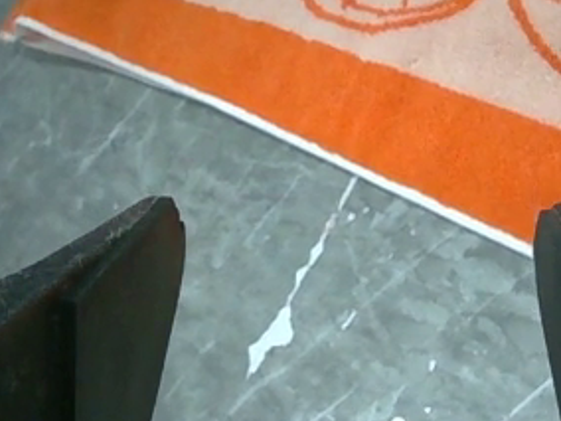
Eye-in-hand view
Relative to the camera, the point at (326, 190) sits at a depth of 42 cm.
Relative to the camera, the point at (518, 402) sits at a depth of 33 cm.
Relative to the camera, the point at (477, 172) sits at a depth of 36 cm.
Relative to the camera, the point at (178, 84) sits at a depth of 50 cm.
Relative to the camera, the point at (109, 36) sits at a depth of 55 cm.
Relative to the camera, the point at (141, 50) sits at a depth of 53 cm.
